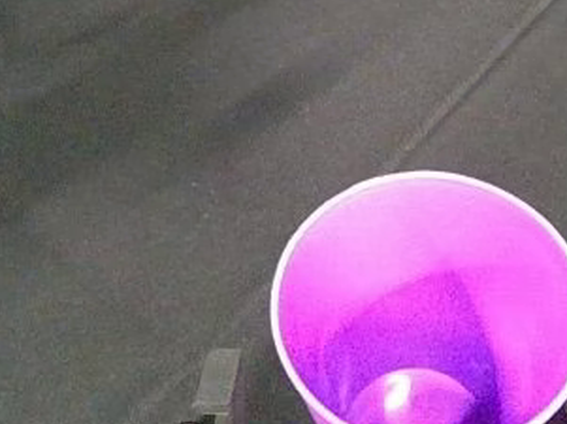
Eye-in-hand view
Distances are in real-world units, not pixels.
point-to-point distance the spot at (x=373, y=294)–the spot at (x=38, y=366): 0.11 m.
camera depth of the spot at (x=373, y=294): 0.20 m.
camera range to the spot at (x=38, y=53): 0.34 m.
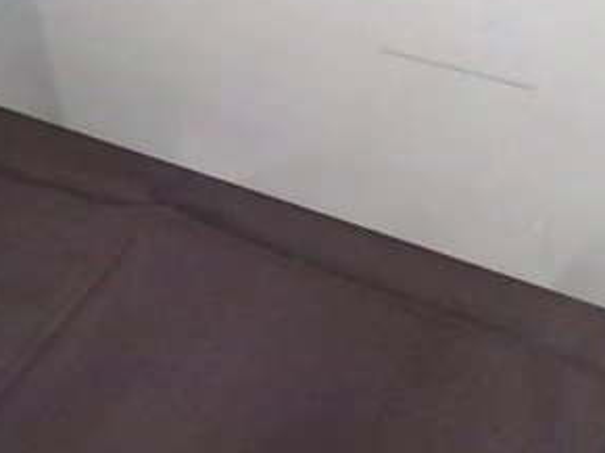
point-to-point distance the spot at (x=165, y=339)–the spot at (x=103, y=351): 0.03 m.
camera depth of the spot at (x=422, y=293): 0.41 m.
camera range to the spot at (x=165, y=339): 0.38 m.
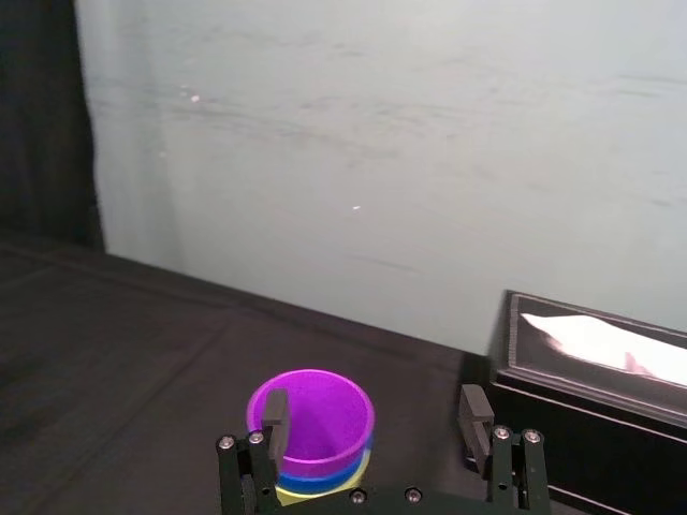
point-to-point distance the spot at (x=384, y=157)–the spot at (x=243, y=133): 0.26 m.
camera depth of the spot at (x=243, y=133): 0.74 m.
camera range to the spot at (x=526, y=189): 0.61 m.
